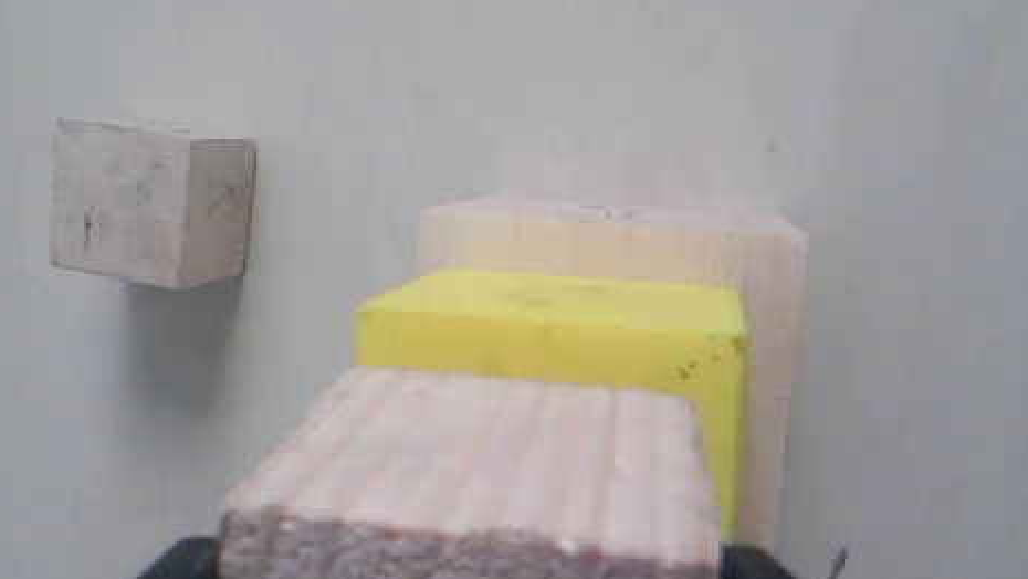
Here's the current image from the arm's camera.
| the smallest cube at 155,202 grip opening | 5.3cm. |
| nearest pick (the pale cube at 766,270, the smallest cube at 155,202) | The pale cube. |
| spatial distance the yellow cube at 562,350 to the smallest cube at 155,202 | 15.7cm. |
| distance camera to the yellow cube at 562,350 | 16.2cm. |
